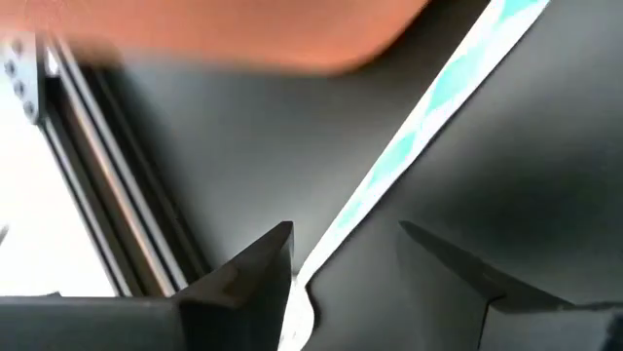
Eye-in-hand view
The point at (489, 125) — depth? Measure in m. Maybe 0.115 m.
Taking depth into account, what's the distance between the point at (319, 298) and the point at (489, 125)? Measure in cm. Around 11.0 cm.
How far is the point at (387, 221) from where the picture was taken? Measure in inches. The depth is 5.4 in.
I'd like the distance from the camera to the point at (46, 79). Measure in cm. Maybe 24.3 cm.
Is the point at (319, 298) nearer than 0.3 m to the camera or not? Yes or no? yes
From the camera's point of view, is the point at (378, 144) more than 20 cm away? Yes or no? no
